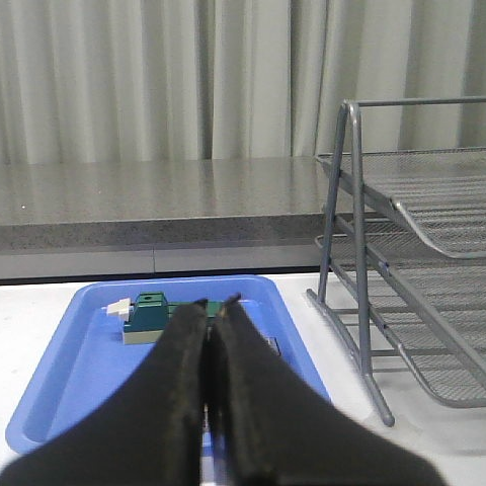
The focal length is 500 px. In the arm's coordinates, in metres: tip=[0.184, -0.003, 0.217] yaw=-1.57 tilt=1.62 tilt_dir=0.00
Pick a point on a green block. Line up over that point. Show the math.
Green block: at (147, 314)
Spot straight below the gripper: below the picture
Error right in the picture ~ -0.059 m
Error up in the picture ~ 0.396 m
Picture right, in the arm's axes = (cos(yaw), sin(yaw)) = (cos(-1.57), sin(-1.57)) = (0.001, -1.000)
Picture up, in the arm's axes = (-sin(yaw), cos(yaw)) = (1.000, 0.001)
Move = error right * picture right + error up * picture up = -0.059 * (0.001, -1.000) + 0.396 * (1.000, 0.001) = (0.396, 0.059) m
Goal = tip + move = (0.184, -0.003) + (0.396, 0.059) = (0.580, 0.056) m
Length of the move = sqrt(0.396**2 + 0.059**2) = 0.400 m
Lined up before the move (within 0.02 m)? 0.400 >= 0.02, so no
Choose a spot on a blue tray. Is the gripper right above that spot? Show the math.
Blue tray: at (89, 366)
Spot straight below the gripper: below the picture
Error right in the picture ~ -0.116 m
Error up in the picture ~ 0.353 m
Picture right, in the arm's axes = (cos(yaw), sin(yaw)) = (cos(-1.57), sin(-1.57)) = (0.001, -1.000)
Picture up, in the arm's axes = (-sin(yaw), cos(yaw)) = (1.000, 0.001)
Move = error right * picture right + error up * picture up = -0.116 * (0.001, -1.000) + 0.353 * (1.000, 0.001) = (0.353, 0.116) m
Goal = tip + move = (0.184, -0.003) + (0.353, 0.116) = (0.537, 0.113) m
Length of the move = sqrt(0.353**2 + 0.116**2) = 0.372 m
Lined up (within 0.02 m)? 0.372 >= 0.02, so no
